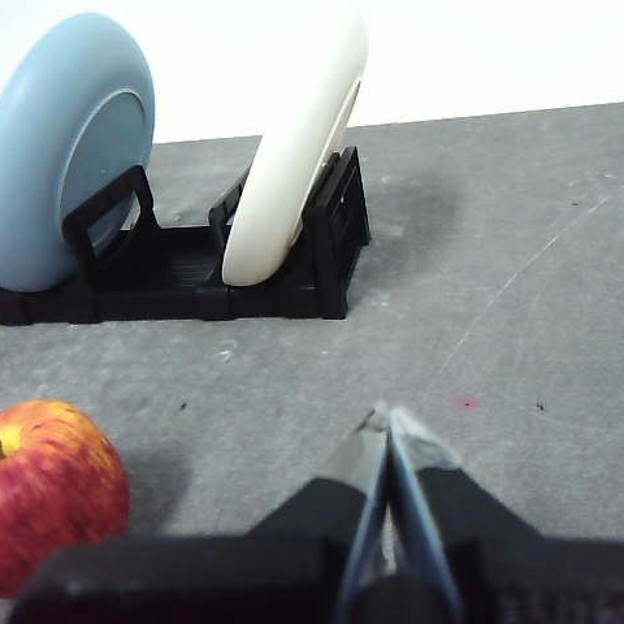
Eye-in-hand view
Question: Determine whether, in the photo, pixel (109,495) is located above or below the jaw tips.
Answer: Below.

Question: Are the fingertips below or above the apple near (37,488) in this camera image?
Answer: Above.

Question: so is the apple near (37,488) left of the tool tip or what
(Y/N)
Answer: Y.

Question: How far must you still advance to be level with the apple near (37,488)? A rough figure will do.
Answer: 58 mm.

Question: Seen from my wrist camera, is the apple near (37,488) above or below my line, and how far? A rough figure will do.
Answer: Down by 63 mm.

